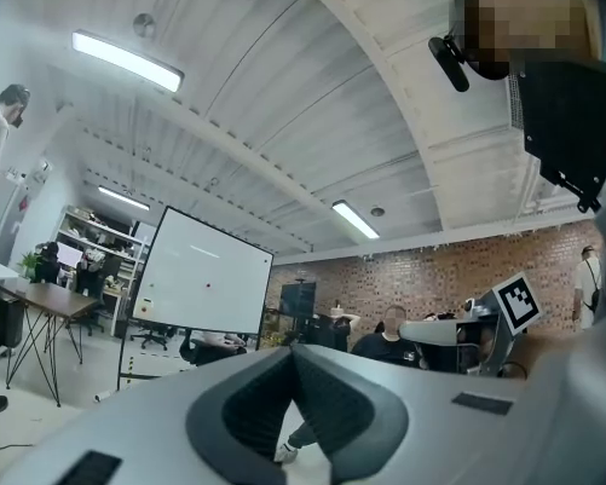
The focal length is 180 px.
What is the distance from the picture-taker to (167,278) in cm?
123.9

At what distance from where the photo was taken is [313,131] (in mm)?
1962

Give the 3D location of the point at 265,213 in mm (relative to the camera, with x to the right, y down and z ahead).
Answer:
(-831, -652, 3988)

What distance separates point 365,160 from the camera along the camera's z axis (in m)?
2.244

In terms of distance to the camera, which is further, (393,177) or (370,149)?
(393,177)

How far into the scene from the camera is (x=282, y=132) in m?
2.020

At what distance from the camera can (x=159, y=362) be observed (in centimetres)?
194.7

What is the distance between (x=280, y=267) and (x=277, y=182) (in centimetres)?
368.3

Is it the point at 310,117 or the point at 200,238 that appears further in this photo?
the point at 310,117

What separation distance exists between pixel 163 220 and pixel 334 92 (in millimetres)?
1943

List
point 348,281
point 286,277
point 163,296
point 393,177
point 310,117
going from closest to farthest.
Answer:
point 163,296, point 310,117, point 393,177, point 348,281, point 286,277

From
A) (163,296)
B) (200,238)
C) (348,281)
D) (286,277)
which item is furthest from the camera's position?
(286,277)

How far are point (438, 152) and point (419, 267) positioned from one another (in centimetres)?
213.2

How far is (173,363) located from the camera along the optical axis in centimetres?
210.2

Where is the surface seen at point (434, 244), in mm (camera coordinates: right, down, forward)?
(2538, 27, 3101)

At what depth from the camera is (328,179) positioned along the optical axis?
8.913 ft

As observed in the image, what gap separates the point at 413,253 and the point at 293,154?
2884 mm

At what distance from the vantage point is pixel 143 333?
2.654 metres

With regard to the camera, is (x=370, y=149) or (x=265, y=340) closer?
(x=370, y=149)

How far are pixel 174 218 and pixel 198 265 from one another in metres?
0.461

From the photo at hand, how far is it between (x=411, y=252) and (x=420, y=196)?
1.196m

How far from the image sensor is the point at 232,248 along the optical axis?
1.766m

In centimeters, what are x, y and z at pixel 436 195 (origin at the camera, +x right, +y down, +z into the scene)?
(192.1, -69.6, 229.1)
